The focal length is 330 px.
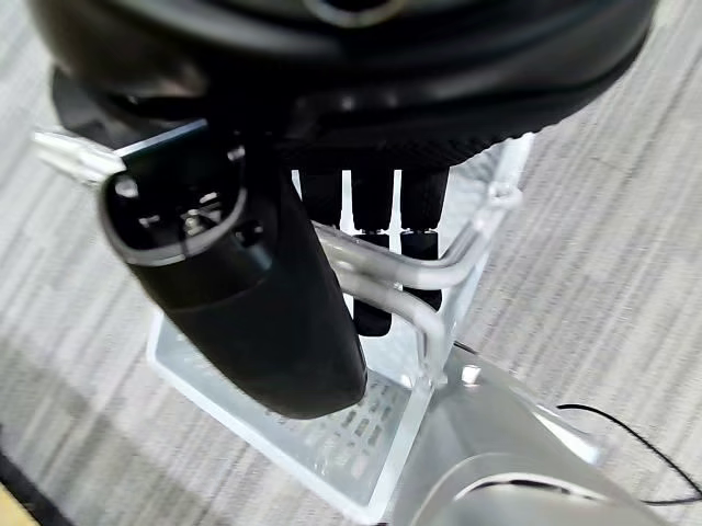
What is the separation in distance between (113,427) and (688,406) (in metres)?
1.051

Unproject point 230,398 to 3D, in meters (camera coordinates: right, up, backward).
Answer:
(-0.112, -0.117, -0.311)

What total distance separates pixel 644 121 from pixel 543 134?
0.547ft

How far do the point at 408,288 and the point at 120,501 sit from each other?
2.838 feet

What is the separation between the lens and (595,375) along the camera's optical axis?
0.541 m

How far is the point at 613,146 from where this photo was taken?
0.579 meters

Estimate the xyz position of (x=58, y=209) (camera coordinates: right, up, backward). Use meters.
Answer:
(-0.715, 0.157, -0.809)

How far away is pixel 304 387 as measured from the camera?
7.8 cm

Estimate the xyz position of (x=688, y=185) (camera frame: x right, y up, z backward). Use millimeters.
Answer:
(570, 148, -550)

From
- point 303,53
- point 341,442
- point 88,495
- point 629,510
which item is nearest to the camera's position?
point 303,53

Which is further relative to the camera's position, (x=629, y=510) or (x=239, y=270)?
(x=629, y=510)

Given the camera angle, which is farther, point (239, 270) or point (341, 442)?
point (341, 442)

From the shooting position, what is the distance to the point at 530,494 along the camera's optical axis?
137 millimetres

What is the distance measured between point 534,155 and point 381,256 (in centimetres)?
63.0

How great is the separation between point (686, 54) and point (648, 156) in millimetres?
212

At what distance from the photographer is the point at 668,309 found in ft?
1.752

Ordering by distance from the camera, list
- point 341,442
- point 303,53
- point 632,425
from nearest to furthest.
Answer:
point 303,53 < point 341,442 < point 632,425

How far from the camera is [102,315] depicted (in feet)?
2.430

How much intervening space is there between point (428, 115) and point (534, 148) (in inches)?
26.30

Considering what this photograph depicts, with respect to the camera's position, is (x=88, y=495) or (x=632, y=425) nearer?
(x=632, y=425)

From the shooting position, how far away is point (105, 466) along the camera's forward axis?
68.2 cm

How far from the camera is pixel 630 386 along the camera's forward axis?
0.530 m

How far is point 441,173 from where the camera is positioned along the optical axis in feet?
0.342
